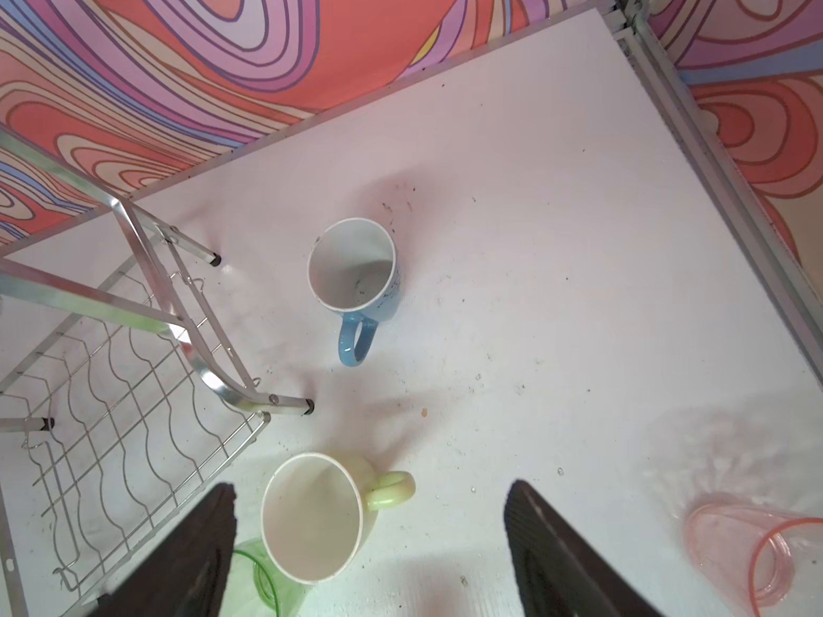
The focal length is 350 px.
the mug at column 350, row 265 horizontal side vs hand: left
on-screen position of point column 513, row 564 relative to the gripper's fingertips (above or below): below
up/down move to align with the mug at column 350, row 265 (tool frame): down 5 centimeters
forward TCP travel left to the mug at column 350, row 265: 29 centimeters
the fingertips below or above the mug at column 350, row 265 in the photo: below
